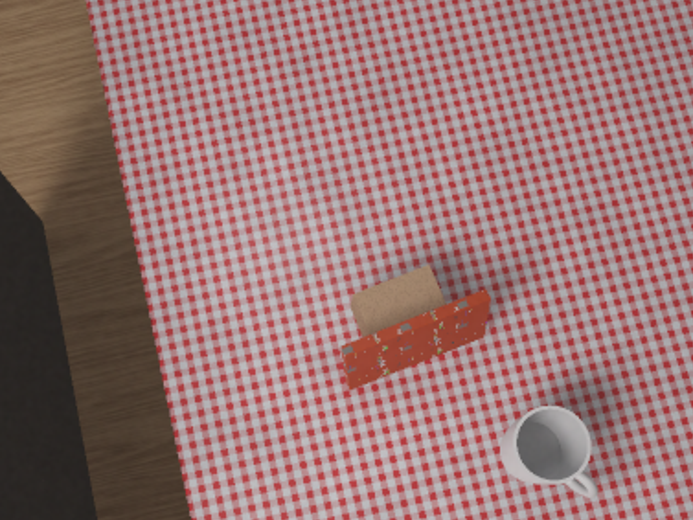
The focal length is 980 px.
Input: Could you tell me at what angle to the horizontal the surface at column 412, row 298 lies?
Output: Approx. 0 degrees.
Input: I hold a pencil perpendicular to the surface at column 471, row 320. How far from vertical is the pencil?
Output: Approx. 75 degrees.
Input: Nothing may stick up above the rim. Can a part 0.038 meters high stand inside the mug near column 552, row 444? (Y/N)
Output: Y.
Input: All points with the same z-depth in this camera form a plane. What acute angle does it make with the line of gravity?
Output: Approx. 74 degrees.
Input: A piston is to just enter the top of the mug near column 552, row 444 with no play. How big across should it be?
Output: Approx. 0.068 meters.
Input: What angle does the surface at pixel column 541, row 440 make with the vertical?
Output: Approx. 89 degrees.
